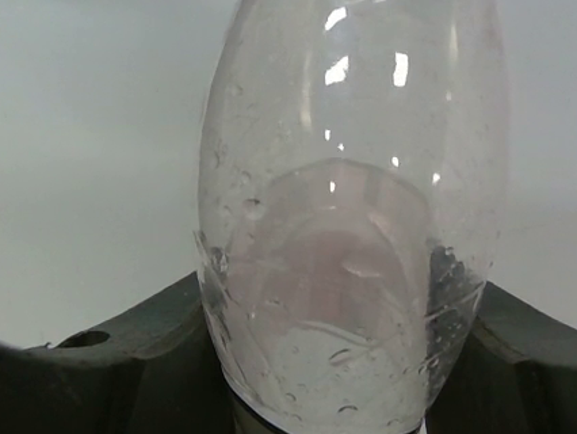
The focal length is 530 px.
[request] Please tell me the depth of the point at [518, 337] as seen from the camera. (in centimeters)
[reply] about 7 cm
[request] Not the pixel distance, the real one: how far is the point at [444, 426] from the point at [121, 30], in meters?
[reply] about 0.32 m
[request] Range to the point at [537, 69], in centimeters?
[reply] about 50 cm
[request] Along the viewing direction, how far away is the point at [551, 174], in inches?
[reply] about 18 in
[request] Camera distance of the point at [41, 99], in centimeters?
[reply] about 31 cm
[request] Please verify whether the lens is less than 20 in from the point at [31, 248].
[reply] yes
